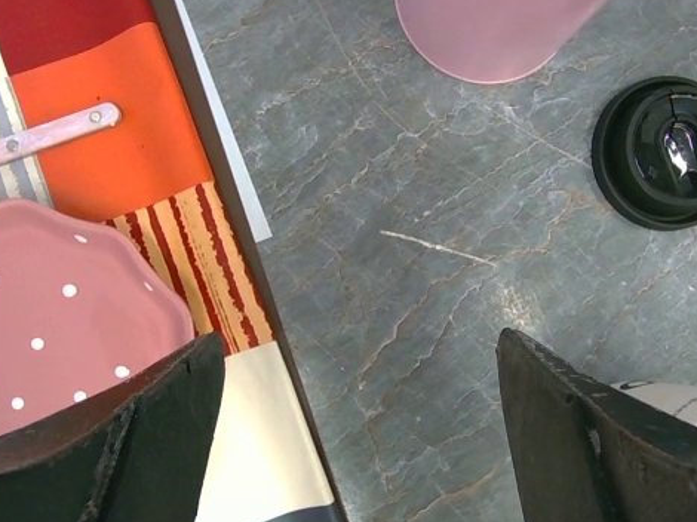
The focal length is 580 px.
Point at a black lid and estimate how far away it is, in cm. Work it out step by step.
Location: (669, 140)
Edges: (668, 77), (668, 229)
Span in pixels = 229 - 77 = 152 px
Physical span ≈ 8.7 cm
Distance = focal length * physical span / span in pixels = 580 * 8.7 / 152 = 33.2 cm
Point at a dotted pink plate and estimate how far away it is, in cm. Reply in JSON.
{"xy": [22, 307], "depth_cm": 30.3}
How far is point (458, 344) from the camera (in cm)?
32.9
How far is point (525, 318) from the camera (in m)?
0.33
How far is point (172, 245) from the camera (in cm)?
31.6
